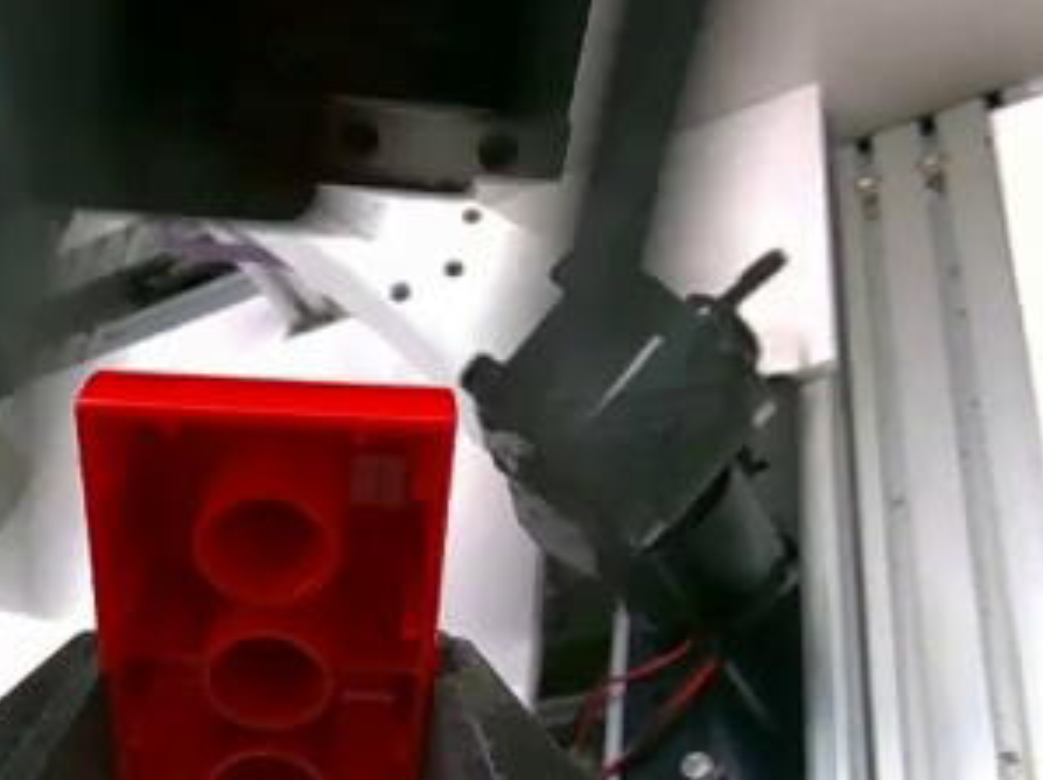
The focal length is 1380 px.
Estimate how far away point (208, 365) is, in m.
0.856
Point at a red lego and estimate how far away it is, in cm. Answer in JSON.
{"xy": [267, 519], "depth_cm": 12.4}
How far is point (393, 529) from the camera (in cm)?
12.3
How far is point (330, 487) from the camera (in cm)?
12.1
